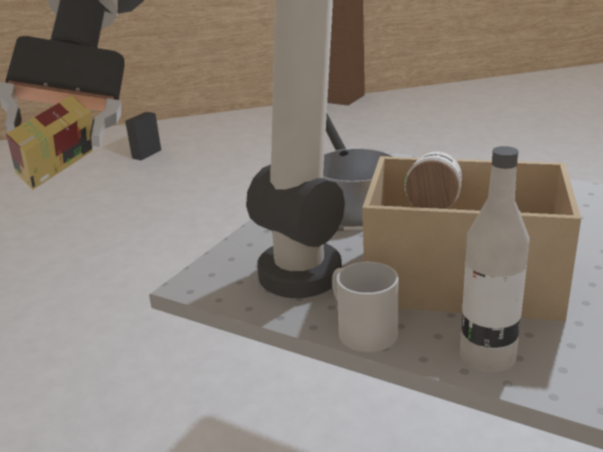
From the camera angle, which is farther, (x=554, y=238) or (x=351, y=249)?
(x=351, y=249)

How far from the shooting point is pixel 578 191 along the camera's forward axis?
1.365 metres

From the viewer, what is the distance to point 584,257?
1.134 meters

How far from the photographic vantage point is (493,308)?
2.770 feet

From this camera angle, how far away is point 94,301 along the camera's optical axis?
251.5 centimetres

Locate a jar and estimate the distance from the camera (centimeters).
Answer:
(433, 181), 97.5 centimeters

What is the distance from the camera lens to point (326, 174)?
54.61 inches

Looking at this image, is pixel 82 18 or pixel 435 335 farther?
pixel 435 335

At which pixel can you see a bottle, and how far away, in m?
(494, 273), 0.821 m

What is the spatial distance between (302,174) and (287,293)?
19.6 cm

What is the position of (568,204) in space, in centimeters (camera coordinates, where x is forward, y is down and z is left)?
(96.3, -3.1, -38.7)

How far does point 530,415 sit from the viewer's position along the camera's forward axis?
82.9 cm

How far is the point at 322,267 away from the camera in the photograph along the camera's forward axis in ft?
3.574

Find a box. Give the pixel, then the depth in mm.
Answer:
(50, 142), 715 mm

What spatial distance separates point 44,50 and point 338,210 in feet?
1.598

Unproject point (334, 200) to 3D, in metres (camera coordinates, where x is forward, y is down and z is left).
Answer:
(1.049, -0.040, -0.051)

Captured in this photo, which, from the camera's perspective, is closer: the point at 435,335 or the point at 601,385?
the point at 601,385

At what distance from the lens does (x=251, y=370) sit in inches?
82.93

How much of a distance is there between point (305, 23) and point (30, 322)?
73.98 inches

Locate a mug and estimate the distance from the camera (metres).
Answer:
(367, 311), 0.913 metres

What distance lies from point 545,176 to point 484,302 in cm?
33.9
